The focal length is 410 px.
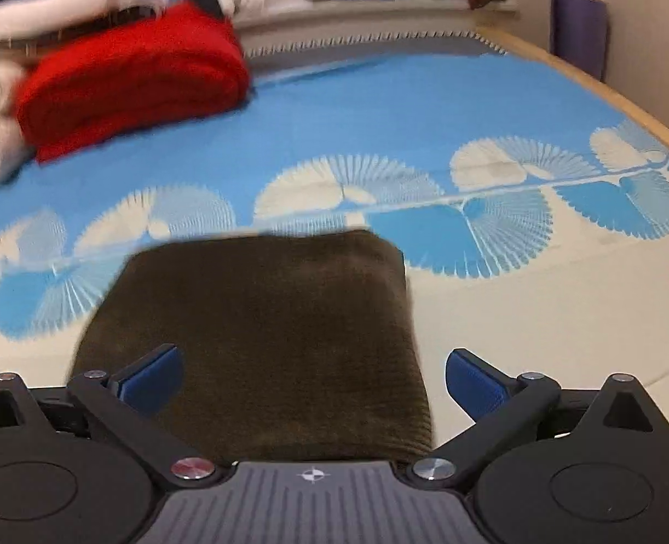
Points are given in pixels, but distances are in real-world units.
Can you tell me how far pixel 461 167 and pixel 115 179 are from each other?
2.107 ft

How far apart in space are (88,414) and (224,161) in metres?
0.70

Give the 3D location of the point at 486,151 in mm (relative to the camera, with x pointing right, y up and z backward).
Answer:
(265, 206, -658)

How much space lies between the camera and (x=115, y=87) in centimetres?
74.4

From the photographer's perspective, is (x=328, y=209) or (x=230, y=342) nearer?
(x=230, y=342)

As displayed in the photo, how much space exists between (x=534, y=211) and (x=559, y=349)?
23.3cm

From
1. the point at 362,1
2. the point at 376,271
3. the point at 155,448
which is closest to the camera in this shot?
the point at 155,448

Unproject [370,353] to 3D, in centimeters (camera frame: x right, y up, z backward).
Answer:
(2.9, -6.6, -32.9)

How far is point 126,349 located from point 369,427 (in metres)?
0.23

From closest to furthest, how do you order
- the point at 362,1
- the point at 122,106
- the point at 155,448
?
the point at 155,448
the point at 122,106
the point at 362,1

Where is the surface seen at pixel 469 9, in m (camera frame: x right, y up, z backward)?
(0.492, 0.917, -1.182)

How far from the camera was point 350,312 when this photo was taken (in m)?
0.35

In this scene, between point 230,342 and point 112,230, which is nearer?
point 230,342

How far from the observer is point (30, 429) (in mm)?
57

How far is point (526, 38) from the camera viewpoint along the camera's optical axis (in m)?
1.23

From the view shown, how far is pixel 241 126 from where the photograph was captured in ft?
2.68

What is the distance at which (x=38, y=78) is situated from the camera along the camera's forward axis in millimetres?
694

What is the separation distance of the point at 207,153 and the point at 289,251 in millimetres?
447

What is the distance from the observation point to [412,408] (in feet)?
0.98

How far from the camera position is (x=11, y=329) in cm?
44.9

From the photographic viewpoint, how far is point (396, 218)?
1.801ft

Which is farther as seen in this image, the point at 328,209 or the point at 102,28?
the point at 102,28

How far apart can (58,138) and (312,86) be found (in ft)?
2.14
